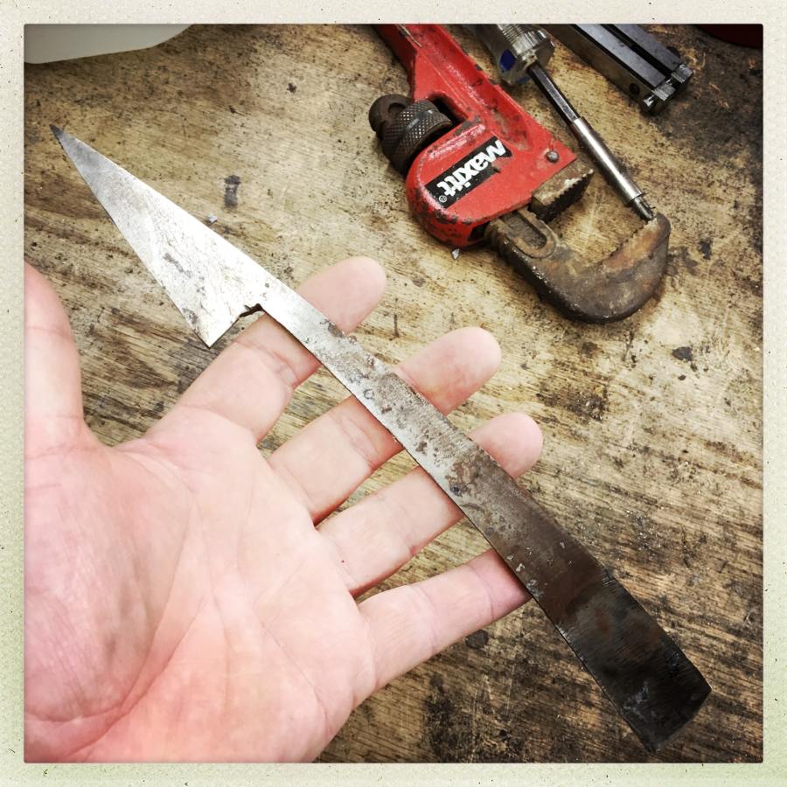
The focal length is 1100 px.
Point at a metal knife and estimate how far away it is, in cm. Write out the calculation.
Pixel: (429, 441)
Edge pixels: (57, 131), (697, 708)
Size in pixels = √((697 − 57)² + (708 − 131)²) = 862 px
Actual size ≈ 23.5 cm
Depth = focal length × actual size ÷ size in pixels = 1100 × 23.5 ÷ 862 = 30.0 cm
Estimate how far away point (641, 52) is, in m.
0.352
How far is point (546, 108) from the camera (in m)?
0.356
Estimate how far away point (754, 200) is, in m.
0.350
